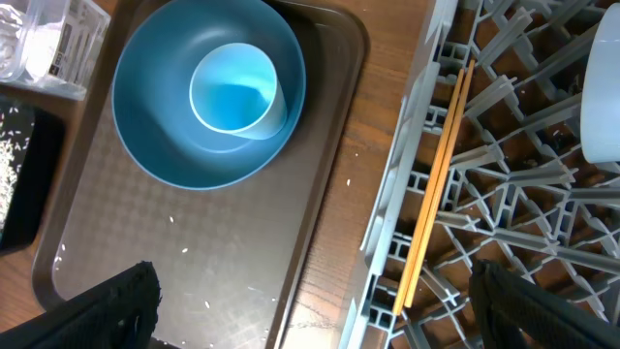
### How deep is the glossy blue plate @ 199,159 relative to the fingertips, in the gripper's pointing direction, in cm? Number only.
24.7

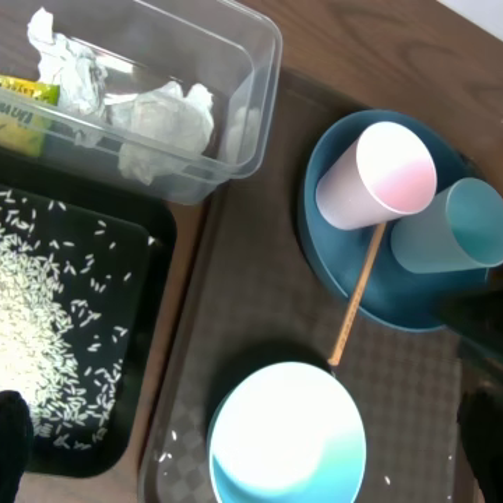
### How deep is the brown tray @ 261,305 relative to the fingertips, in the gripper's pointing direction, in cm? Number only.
25.1

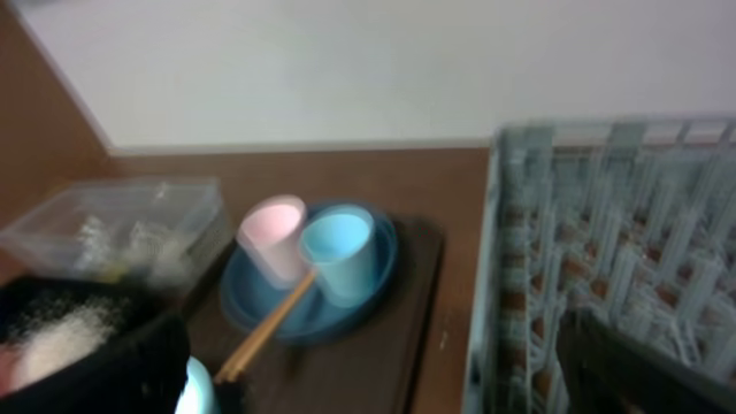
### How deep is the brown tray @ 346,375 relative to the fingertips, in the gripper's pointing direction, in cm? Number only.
18.5

